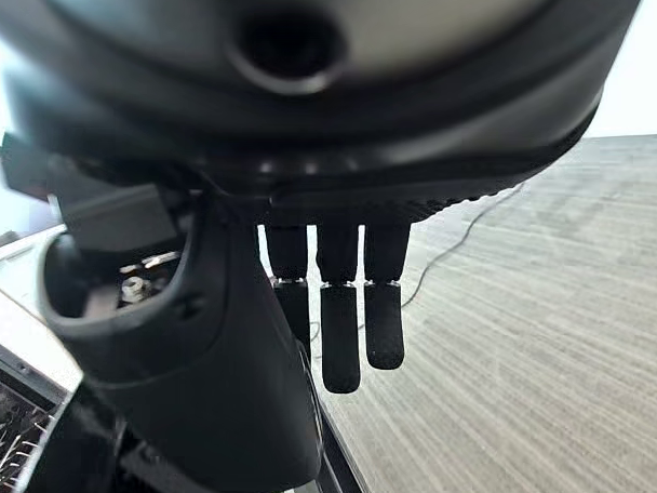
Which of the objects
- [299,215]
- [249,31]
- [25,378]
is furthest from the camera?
[25,378]

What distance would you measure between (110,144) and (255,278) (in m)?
0.031

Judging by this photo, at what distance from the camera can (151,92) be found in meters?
0.046

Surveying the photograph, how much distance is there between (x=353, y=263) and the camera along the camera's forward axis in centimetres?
13.3

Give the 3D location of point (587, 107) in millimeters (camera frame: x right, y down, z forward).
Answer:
(44, -23, 57)

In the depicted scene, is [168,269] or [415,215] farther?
[415,215]

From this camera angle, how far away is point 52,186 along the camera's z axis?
49mm

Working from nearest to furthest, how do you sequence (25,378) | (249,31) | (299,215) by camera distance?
(249,31)
(299,215)
(25,378)

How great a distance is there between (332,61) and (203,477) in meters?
0.080

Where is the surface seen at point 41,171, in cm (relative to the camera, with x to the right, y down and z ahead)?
(-4.4, -1.1, 4.9)

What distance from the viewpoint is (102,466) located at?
55 mm

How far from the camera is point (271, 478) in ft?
0.237

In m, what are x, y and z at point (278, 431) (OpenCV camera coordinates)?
(-0.011, 0.040, 0.069)

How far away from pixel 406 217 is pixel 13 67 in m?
0.074

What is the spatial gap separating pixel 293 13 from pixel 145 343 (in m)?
0.050

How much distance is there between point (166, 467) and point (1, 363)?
1.702ft

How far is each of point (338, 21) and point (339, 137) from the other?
0.015m

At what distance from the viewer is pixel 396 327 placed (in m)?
0.132

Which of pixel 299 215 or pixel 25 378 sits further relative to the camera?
pixel 25 378

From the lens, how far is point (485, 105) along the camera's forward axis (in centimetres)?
5.1

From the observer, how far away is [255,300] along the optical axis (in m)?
0.061

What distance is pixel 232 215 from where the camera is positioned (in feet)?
0.194

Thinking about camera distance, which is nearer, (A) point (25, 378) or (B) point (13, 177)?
(B) point (13, 177)
